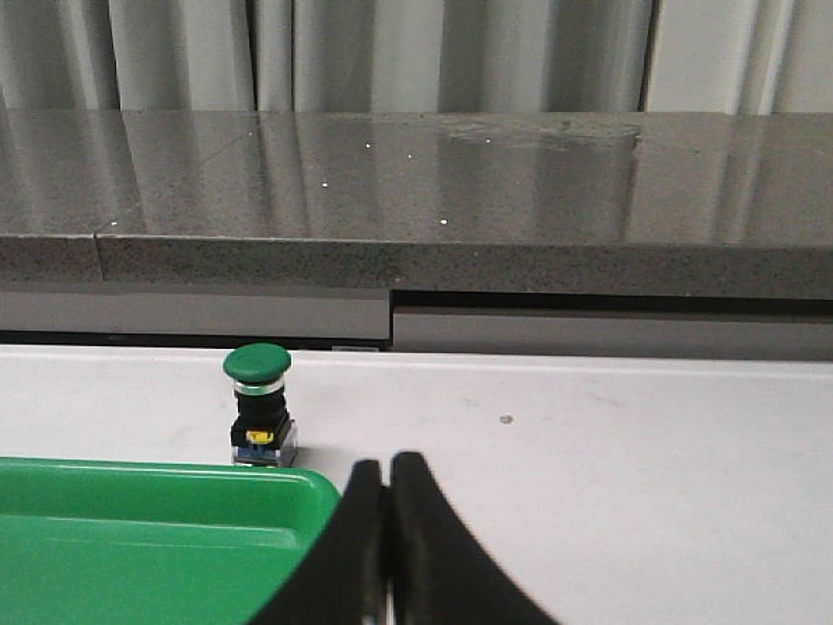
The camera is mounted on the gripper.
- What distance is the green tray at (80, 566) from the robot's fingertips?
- 299 millimetres
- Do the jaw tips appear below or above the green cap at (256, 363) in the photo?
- below
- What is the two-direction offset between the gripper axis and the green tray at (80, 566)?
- 158 millimetres left, then 171 millimetres down
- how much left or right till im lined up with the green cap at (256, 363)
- 75 millimetres left
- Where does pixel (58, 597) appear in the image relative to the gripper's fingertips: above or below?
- below
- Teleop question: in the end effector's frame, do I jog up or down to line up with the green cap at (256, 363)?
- down
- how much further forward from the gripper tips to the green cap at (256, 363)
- 256 millimetres
